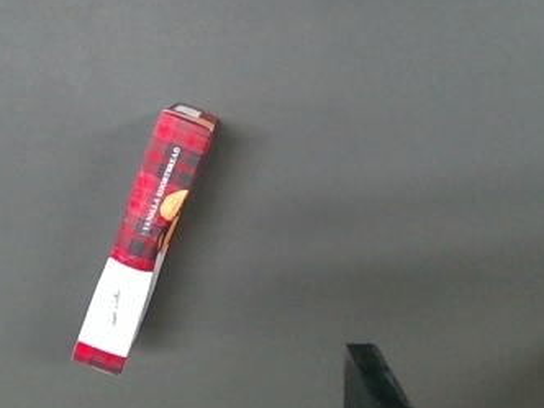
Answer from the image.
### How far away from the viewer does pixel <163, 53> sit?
55.0 cm

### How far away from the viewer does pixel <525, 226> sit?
60.6 cm

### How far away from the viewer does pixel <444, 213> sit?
59.7 cm

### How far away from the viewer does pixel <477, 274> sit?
61.2 cm

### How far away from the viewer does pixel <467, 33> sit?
56.6 cm

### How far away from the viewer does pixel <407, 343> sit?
62.3 cm

